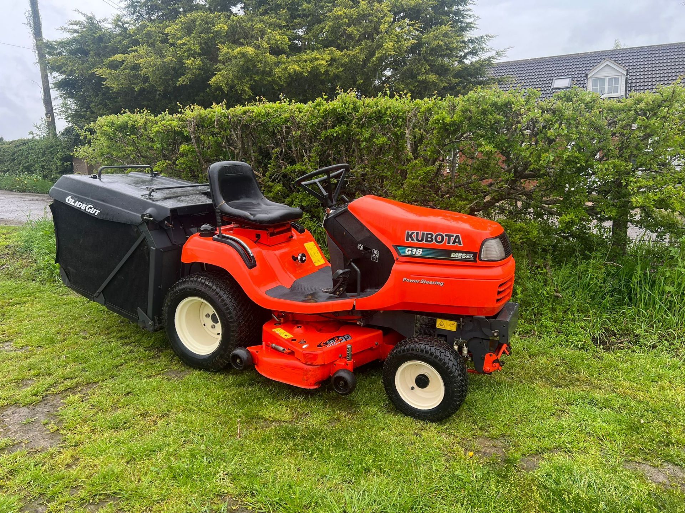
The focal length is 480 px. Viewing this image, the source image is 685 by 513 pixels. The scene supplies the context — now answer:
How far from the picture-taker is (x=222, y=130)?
6246mm

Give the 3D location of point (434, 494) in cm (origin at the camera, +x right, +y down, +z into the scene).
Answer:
(45, 118, 235)

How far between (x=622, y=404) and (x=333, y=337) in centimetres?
196

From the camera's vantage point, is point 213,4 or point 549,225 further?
point 213,4

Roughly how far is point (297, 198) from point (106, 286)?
2.59m

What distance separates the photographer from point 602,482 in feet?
7.77

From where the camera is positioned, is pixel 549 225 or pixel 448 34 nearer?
pixel 549 225

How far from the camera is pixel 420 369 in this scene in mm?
3000

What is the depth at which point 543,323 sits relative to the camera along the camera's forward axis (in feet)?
14.1

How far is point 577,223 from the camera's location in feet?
14.8

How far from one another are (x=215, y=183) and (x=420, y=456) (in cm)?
244

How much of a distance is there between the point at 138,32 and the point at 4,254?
42.2 ft

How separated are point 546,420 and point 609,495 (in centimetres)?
72

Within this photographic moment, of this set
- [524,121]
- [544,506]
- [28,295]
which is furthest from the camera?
[28,295]

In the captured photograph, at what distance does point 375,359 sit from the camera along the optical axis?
11.2 feet

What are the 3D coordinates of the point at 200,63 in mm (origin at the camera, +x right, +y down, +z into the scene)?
(-4348, -5913, 14570)

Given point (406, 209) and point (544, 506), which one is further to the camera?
point (406, 209)

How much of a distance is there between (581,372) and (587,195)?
5.42ft

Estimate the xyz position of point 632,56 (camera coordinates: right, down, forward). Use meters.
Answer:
(14.29, -9.87, 23.45)

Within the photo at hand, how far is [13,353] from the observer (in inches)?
158

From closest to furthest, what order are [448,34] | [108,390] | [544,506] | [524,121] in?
[544,506] < [108,390] < [524,121] < [448,34]

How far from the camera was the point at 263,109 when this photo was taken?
581cm

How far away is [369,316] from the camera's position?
3209mm
